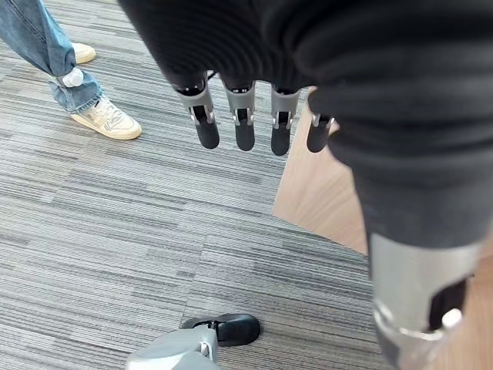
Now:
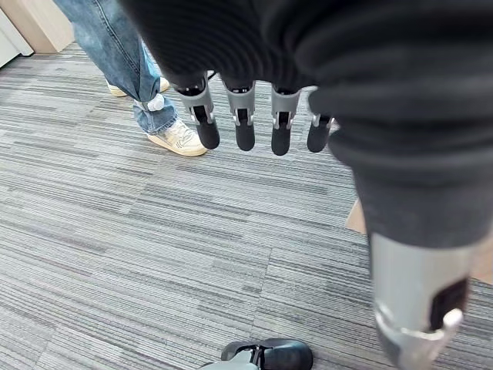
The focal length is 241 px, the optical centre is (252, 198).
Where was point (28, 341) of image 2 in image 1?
out of view
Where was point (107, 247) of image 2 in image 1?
[30, 239]
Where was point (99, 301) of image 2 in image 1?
[26, 294]
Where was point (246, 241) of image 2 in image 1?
[181, 229]
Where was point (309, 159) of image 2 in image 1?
hidden
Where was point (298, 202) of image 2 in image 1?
[233, 191]
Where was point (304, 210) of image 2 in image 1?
[239, 199]
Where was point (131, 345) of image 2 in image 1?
[64, 334]
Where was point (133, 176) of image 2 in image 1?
[55, 160]
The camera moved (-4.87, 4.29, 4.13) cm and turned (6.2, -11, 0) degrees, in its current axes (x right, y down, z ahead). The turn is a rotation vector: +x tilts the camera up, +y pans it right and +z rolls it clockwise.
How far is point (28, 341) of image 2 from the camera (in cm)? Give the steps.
Match in image 1: out of view, so can't triangulate
Estimated depth ≈ 54.8 cm
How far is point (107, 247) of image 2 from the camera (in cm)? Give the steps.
Match in image 1: (30, 239)
Lens distortion: small
With the camera's turn undone = (30, 239) rotated by (-6.2, 11, 0) degrees = (100, 259)
Disparity in y = 259 − 247 = 12 px
Pixels from centre = 259 − 198 = 61 px
Depth = (focal length × move down − pixels from centre × move ahead) ÷ disparity = (241 × 4.29 − 61 × 4.13) ÷ 12 = (1033.89 − 251.93) ÷ 12 = 781.96 ÷ 12 = 65.2 cm
